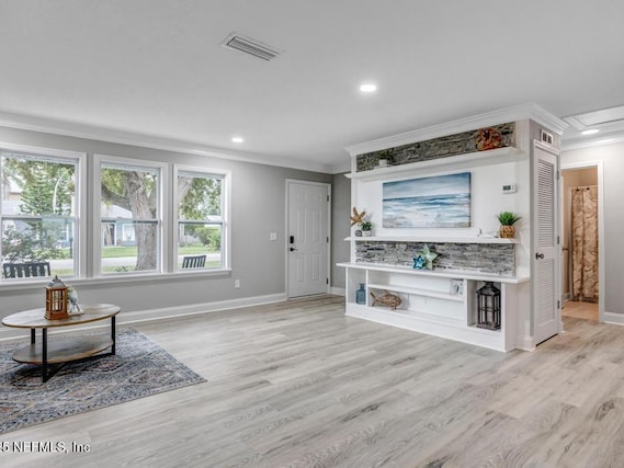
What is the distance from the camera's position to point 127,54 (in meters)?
2.77

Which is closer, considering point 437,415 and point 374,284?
point 437,415

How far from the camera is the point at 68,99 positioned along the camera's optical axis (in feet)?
12.2

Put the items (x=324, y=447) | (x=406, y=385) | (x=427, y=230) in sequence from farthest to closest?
(x=427, y=230)
(x=406, y=385)
(x=324, y=447)

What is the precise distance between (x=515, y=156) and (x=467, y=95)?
0.94 meters

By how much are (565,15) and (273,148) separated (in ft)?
13.7

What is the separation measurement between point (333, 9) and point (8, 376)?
12.1ft

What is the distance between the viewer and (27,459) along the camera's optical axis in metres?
2.03

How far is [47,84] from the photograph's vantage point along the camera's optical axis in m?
3.36

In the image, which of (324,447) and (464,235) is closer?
(324,447)

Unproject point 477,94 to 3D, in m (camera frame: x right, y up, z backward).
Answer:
(1.54, 1.29, -3.51)

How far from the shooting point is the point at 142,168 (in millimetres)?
5269

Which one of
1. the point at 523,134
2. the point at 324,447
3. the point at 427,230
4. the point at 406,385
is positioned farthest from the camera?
the point at 427,230

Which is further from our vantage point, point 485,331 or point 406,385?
point 485,331

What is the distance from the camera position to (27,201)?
445cm

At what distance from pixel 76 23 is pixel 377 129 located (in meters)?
3.30

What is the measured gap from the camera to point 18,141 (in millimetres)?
4339

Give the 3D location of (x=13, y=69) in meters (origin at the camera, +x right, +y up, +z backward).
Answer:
(-2.35, 1.30, -3.05)

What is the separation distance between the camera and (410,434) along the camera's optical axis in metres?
2.25

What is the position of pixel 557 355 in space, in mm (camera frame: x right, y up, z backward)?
(2395, -1187, -3682)

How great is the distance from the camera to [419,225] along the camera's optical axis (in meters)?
4.84

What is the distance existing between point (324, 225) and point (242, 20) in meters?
5.17

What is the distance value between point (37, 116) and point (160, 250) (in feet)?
6.91
